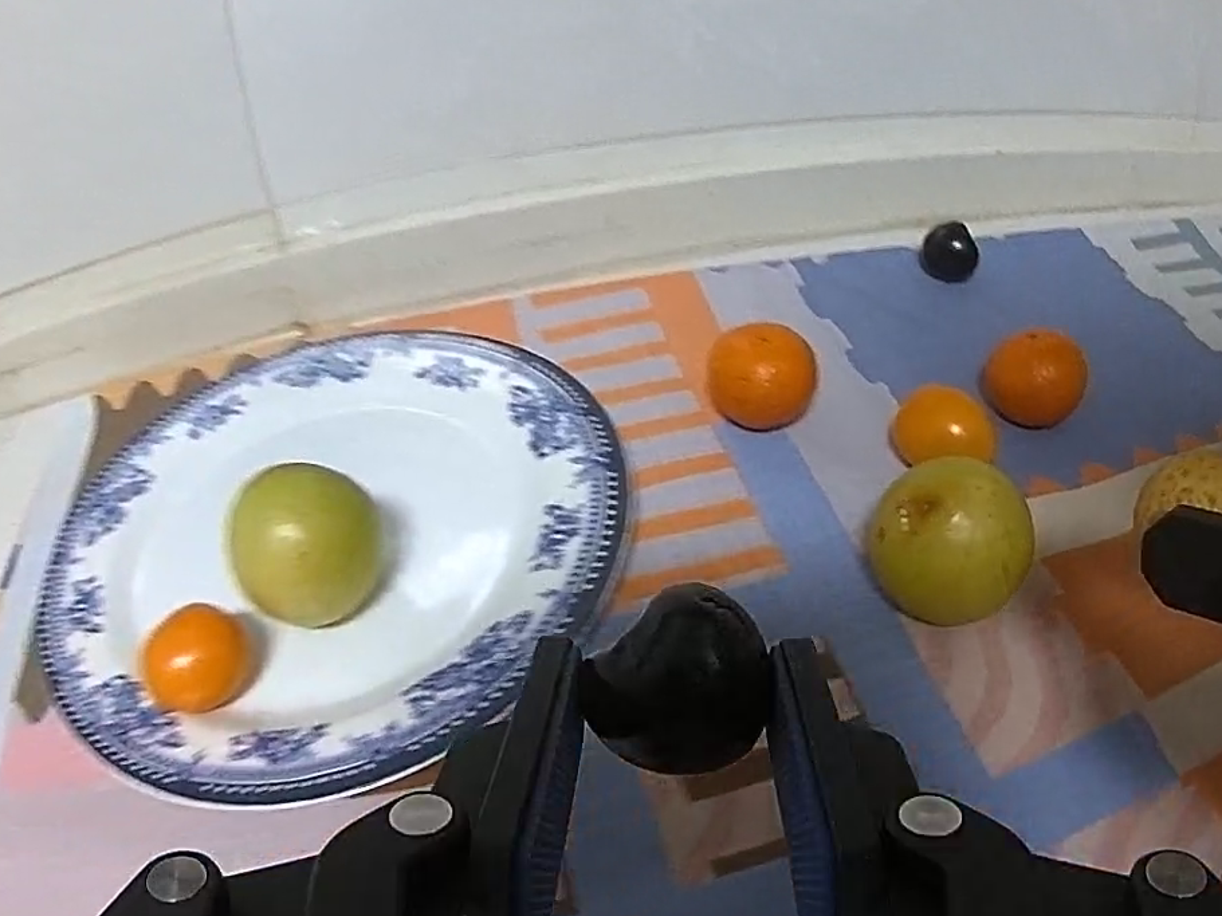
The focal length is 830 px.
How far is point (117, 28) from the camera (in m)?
0.265
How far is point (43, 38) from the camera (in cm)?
25.2
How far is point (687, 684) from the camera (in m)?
0.107
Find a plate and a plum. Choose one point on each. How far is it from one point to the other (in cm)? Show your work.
Plate: at (550, 401), depth ≈ 30.2 cm
Plum: at (674, 679), depth ≈ 10.7 cm
Offset across the image ≈ 6.7 cm
Depth offset = 30.2 - 10.7 = 19.5 cm
Straight-line distance = √(offset across the image² + depth offset²) = √(6.7² + 19.5²) = 20.6 cm
